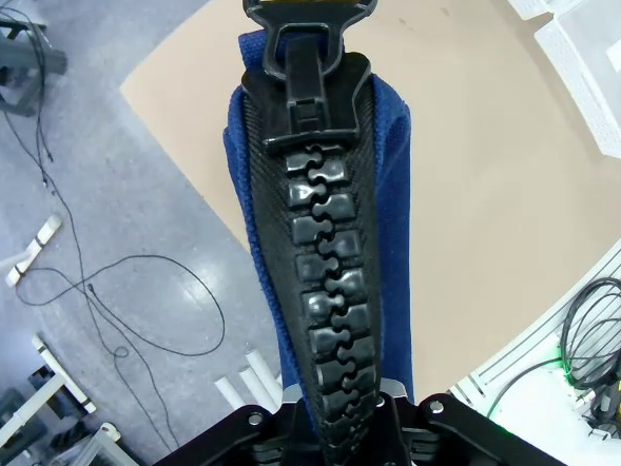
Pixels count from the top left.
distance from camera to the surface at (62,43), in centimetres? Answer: 123.1 cm
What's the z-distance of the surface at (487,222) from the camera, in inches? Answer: 17.4 in
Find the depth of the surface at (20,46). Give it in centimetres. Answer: 96.5 cm
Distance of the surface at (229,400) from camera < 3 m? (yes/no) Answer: Yes
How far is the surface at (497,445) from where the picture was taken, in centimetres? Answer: 8.6 cm
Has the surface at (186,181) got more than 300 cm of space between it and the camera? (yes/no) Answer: No
